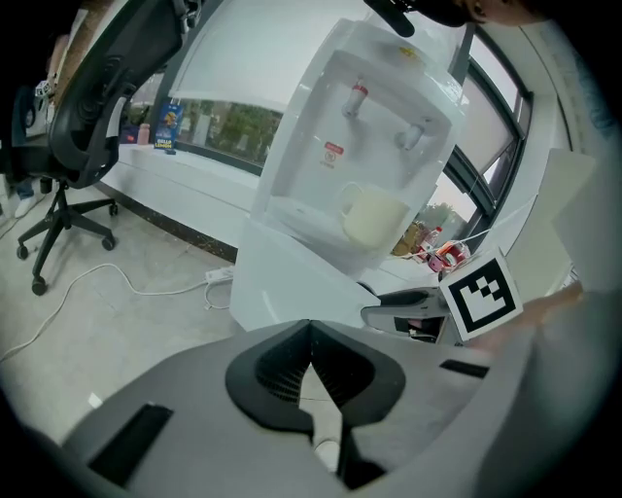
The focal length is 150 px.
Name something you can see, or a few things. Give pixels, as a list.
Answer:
- door (293,287)
- white water dispenser (362,136)

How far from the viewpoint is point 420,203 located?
24.1cm

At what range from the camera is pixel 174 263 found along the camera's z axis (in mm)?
509

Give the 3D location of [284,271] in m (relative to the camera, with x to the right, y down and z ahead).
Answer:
(-0.051, 0.042, 0.272)

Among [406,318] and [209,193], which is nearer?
[406,318]

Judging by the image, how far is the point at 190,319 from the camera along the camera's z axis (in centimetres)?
38.7

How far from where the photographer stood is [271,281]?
11.67 inches

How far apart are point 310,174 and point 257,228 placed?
0.482 feet

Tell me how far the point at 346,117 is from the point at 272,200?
0.665 ft

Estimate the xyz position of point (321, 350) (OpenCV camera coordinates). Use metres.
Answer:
(0.007, 0.069, 0.088)

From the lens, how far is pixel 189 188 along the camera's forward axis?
0.500 meters

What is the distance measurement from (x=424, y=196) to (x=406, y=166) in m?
0.067

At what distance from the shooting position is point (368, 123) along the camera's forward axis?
0.205 m

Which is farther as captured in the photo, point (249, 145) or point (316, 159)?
point (249, 145)

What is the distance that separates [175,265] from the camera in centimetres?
50.5

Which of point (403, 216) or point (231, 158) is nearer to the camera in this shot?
point (403, 216)

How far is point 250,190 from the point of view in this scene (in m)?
0.510

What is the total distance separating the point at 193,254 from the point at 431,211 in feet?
5.390
